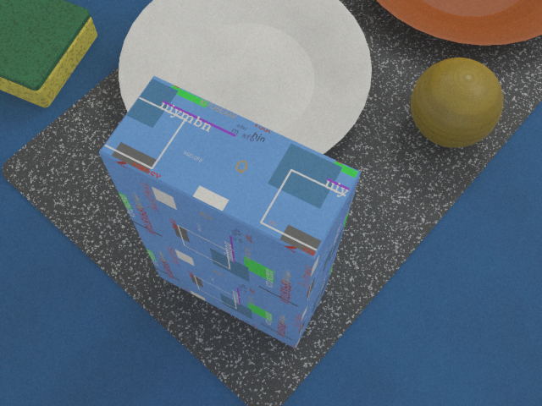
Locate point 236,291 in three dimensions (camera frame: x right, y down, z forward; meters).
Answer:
(-0.017, 0.045, 0.333)

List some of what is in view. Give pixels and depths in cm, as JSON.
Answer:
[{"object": "ball", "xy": [456, 102], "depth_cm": 39.1}, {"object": "box", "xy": [230, 206], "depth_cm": 24.2}]

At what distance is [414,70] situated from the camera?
0.46m

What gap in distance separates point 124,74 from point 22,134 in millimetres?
81

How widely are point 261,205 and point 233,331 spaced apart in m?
0.16

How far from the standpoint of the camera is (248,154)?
251mm

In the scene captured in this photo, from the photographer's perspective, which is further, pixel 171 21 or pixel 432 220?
pixel 171 21

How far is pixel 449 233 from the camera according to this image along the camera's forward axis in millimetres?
415

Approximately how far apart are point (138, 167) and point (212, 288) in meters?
0.12

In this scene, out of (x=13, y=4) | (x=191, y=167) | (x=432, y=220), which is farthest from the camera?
(x=13, y=4)

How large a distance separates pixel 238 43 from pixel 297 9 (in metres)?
0.05

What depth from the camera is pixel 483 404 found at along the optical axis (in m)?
0.37

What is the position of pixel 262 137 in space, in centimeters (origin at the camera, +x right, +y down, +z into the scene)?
(-0.3, -2.5, 25.4)

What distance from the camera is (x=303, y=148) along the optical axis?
0.25 metres

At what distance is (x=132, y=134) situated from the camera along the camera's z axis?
25.4cm

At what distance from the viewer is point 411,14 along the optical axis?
18.16 inches

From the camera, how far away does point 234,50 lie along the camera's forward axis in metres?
0.46

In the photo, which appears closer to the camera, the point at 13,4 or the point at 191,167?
the point at 191,167
